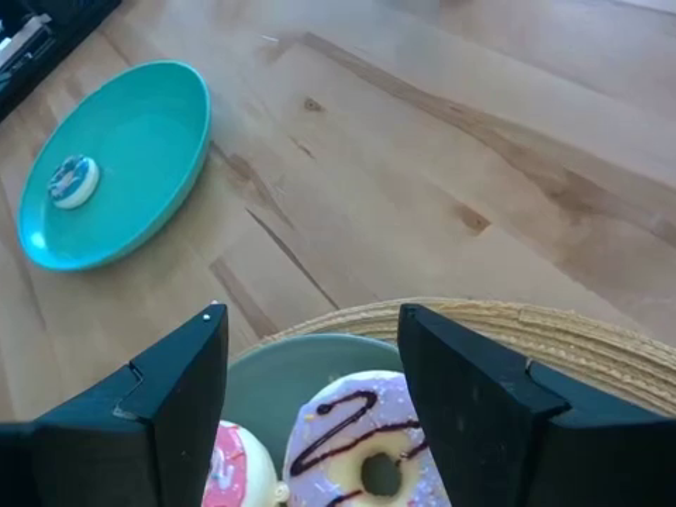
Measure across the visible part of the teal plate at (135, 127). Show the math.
True span ≈ 19.5 cm
Edge pixels: (33, 259), (202, 78)
Apparent span = sqrt((202 - 33)^2 + (259 - 78)^2) = 248 px
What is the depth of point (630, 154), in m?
0.217
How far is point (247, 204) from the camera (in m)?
0.312
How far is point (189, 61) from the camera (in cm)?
42.6
